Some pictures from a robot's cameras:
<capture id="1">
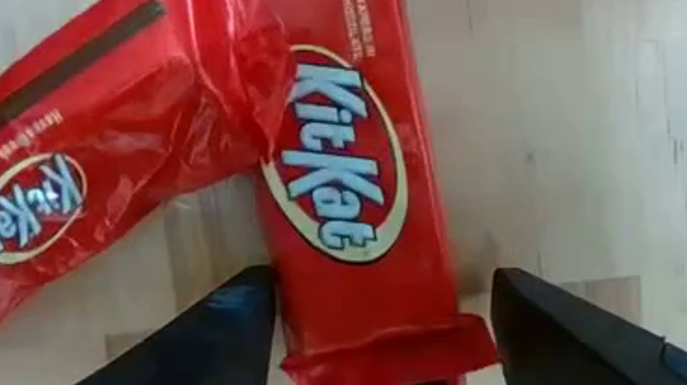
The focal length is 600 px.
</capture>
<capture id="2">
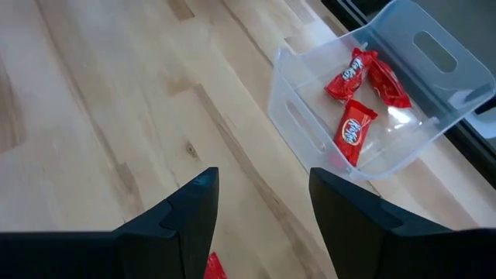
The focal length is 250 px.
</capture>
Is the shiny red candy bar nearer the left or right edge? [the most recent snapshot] right
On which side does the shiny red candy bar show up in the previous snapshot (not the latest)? left
